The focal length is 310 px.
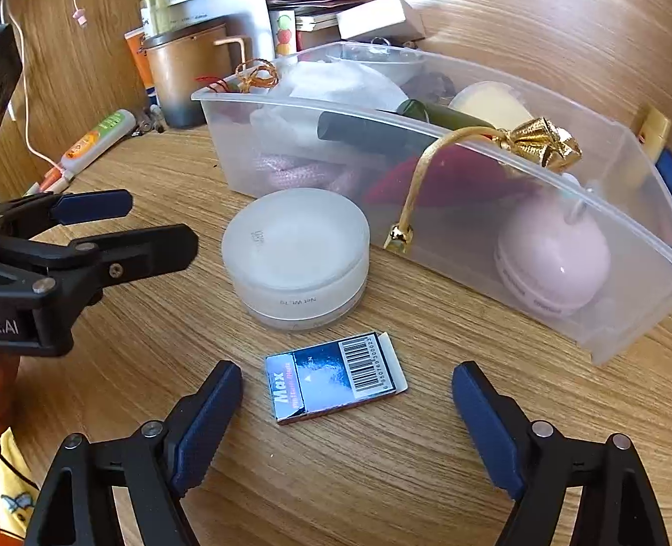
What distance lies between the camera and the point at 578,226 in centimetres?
8.1

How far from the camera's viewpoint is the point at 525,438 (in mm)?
63

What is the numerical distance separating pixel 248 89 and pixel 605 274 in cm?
20.5

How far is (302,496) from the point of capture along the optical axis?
0.09 metres

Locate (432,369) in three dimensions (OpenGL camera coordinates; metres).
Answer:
(0.040, -0.040, -0.119)

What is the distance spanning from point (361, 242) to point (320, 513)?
0.11 m

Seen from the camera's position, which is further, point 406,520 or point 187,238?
point 187,238

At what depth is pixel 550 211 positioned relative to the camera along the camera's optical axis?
0.09 metres

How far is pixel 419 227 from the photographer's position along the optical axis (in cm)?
13.1

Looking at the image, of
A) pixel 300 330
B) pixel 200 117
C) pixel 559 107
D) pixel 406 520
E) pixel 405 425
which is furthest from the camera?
pixel 200 117

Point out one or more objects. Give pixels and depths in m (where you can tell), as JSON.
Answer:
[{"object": "clear plastic bin", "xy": [601, 274]}, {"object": "barcode", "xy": [366, 366], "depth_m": 0.115}, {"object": "brown mug", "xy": [187, 75], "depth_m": 0.232}, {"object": "white round jar", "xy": [297, 254], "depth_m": 0.122}]

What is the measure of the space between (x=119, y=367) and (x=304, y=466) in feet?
0.34

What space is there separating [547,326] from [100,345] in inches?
9.25

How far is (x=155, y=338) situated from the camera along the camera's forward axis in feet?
0.43

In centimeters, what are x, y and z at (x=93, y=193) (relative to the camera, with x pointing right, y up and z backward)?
(-15.3, 5.2, -14.5)

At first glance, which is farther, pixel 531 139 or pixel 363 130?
pixel 363 130

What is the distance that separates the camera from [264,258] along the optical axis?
0.12 m

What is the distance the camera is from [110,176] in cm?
23.9
